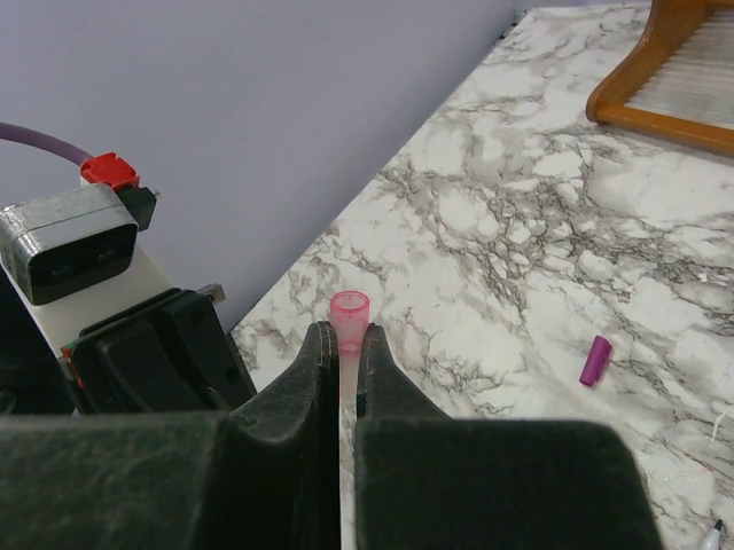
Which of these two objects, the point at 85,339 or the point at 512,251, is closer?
the point at 85,339

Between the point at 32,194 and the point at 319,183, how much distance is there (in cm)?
38.0

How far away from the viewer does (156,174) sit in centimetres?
60.2

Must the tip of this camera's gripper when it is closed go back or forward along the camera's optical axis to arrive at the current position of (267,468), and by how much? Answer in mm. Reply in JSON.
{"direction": "back", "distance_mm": 103}

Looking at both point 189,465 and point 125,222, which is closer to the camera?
point 189,465

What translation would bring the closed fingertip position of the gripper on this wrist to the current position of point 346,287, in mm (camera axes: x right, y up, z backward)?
(-26, 8, -457)

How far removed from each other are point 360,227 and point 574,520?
0.637 meters

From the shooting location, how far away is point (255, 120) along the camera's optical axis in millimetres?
633

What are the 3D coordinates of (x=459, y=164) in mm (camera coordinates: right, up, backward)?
(120, 154, -608)

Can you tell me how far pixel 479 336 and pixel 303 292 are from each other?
29.5 cm

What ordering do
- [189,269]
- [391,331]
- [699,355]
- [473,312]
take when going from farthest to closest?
[189,269], [391,331], [473,312], [699,355]

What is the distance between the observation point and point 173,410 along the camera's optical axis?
0.637 feet

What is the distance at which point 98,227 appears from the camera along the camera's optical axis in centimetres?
17.2

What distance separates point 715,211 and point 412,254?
307 mm

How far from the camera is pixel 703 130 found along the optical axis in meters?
0.405

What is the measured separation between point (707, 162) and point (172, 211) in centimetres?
63.0

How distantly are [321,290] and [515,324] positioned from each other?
29.1 centimetres

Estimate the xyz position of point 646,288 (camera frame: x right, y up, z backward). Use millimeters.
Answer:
(235, -8, -381)

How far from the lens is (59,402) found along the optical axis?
260 mm

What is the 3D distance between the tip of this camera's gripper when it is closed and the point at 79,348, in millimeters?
118

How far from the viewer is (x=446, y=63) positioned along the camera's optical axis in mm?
742

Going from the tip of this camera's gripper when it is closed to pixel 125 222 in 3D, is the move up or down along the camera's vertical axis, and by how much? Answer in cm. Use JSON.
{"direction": "up", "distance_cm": 4.2}

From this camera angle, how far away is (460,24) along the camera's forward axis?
0.724m

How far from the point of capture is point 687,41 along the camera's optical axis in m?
0.494

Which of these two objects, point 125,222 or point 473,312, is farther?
point 473,312

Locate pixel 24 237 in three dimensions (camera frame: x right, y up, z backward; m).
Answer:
(-0.124, 0.015, -0.159)

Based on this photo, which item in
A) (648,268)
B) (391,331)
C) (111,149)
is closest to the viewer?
(648,268)
